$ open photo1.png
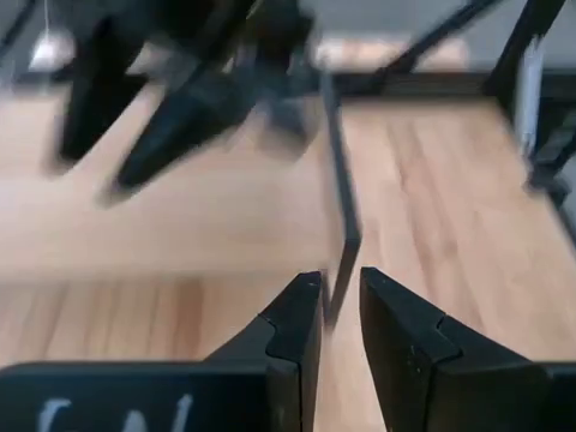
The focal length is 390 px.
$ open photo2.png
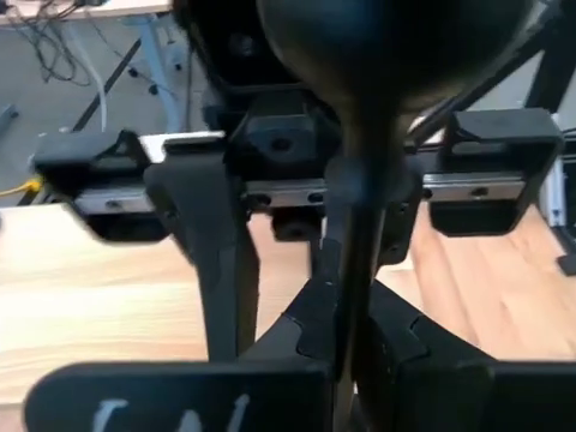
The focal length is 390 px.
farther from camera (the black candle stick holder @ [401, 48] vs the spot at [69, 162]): spot at [69, 162]
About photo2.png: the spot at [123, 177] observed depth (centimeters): 14.6
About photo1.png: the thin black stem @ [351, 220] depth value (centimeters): 25.9
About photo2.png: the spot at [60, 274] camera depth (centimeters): 33.6
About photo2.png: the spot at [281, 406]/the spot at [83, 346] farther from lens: spot at [83, 346]
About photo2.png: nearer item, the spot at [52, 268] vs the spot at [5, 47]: spot at [52, 268]
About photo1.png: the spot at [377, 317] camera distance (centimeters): 8.7
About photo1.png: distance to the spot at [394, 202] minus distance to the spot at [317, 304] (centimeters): 41.3
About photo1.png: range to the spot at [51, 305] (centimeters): 40.8
